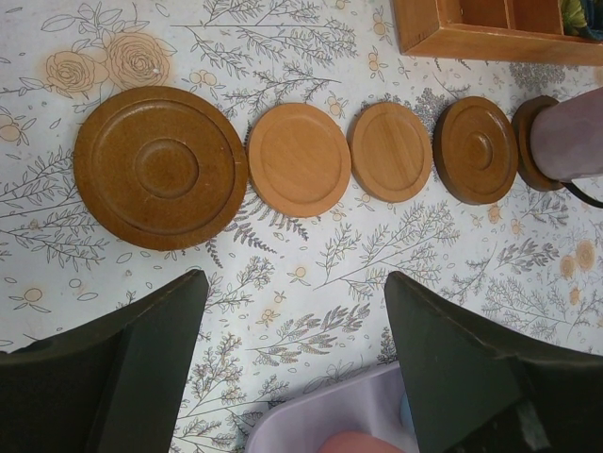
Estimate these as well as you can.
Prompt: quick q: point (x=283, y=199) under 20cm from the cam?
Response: No

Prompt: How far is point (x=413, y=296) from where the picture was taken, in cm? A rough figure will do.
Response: About 12cm.

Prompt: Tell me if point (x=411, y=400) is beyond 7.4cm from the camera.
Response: Yes

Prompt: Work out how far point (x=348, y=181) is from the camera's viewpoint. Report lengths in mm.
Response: 304mm, roughly.

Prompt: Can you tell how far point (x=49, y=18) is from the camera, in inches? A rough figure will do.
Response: Looks like 9in.

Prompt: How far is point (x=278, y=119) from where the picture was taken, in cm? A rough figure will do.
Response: Maybe 28cm.

